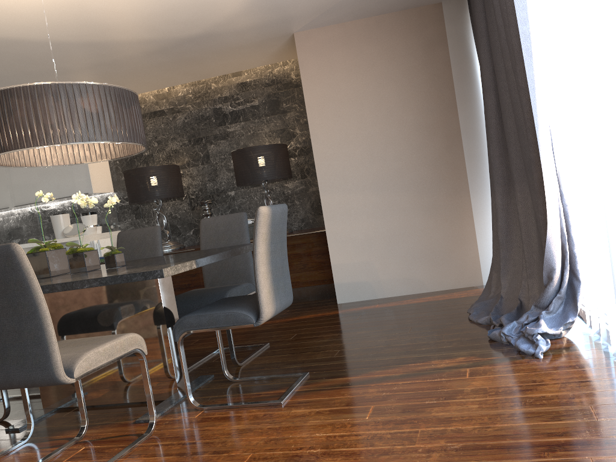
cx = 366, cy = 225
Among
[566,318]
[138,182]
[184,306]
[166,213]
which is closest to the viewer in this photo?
[566,318]

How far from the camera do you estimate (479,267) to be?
15.4 feet

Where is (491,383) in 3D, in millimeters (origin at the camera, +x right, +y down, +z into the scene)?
(571, 722, 2423)

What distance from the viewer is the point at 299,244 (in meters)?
5.22

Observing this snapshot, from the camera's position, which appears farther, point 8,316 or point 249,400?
point 249,400

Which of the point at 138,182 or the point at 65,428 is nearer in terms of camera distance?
the point at 65,428

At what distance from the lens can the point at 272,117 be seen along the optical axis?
19.4ft

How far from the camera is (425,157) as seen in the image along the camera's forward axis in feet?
15.4

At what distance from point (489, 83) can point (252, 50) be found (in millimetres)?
2518

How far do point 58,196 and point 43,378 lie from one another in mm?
4908

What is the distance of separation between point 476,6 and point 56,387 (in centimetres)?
357

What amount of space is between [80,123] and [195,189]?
3607mm

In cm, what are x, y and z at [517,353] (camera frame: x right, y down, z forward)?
(79, 67, 278)

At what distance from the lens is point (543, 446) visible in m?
1.80

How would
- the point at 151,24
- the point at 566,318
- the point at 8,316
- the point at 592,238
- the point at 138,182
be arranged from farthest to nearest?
the point at 138,182
the point at 151,24
the point at 566,318
the point at 592,238
the point at 8,316

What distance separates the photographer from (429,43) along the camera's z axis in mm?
4627

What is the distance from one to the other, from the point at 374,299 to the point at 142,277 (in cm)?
279

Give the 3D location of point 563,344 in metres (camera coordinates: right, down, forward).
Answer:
(1.04, 0.63, 2.79)

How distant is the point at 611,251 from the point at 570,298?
0.56 meters

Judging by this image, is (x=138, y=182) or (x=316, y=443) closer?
(x=316, y=443)

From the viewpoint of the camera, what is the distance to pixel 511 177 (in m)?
3.66

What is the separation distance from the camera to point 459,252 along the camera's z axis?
4.72 meters

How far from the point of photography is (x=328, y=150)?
15.8 ft
